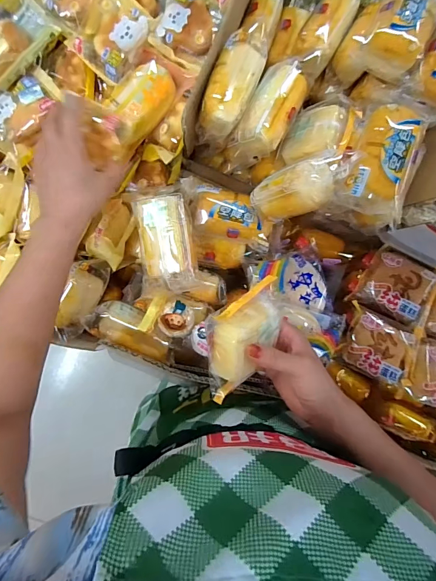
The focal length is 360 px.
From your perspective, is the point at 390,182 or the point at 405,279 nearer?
the point at 390,182

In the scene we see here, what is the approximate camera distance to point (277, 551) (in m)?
0.218

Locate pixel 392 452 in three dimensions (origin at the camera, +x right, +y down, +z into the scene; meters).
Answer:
(0.169, 0.156, 0.365)

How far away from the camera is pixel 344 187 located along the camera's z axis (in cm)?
40.1

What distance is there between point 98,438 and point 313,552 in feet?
4.528

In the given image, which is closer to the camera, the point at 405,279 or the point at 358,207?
the point at 358,207

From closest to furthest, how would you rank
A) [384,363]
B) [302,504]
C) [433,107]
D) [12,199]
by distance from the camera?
[302,504], [433,107], [12,199], [384,363]

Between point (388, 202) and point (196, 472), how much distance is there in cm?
34.1

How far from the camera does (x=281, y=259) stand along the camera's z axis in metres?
0.491

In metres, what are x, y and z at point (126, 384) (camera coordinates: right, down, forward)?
(-0.367, 0.369, 1.476)

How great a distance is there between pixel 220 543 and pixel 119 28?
53.1cm

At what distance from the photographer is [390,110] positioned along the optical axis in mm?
388

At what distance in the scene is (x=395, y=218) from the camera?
0.416 metres

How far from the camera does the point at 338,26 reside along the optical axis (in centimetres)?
44.5

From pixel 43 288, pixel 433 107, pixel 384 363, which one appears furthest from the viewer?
pixel 384 363

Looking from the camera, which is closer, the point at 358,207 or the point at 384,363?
the point at 358,207

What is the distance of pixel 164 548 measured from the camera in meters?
0.214

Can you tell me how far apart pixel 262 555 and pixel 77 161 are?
15.25 inches

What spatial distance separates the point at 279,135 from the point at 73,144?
0.234 meters

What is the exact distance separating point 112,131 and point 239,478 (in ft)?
1.280

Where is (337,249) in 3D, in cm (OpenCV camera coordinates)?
(18.4, -6.5, 56.2)

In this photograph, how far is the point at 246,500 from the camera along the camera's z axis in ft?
0.823

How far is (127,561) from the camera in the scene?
20.1 centimetres
